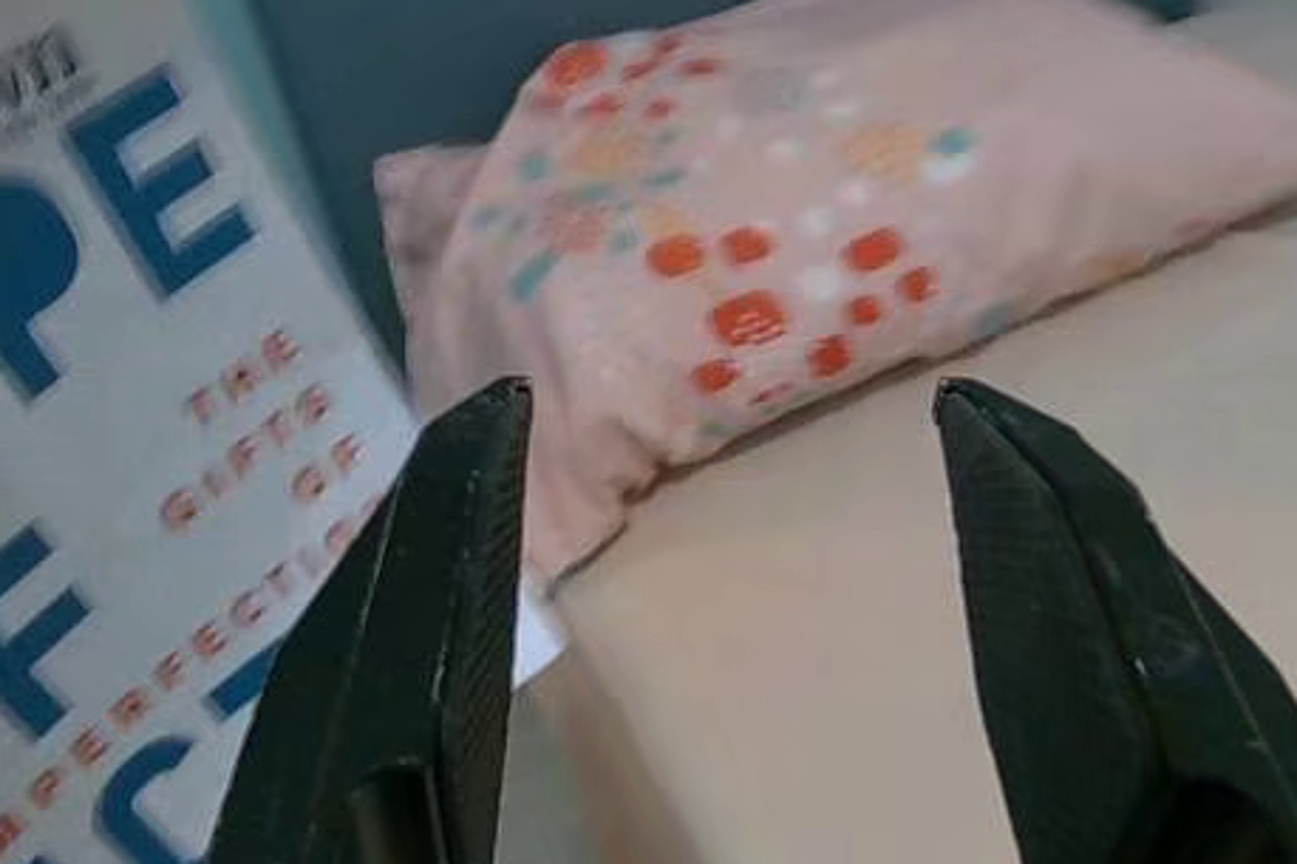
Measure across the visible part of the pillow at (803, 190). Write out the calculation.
Actual size: about 58.7 cm
Edge pixels: (418, 381), (1149, 19)
Apparent size = sqrt((1149 - 418)^2 + (381 - 19)^2) = 816 px
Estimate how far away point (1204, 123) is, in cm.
77.4
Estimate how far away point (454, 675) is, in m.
0.074
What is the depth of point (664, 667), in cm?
60.0
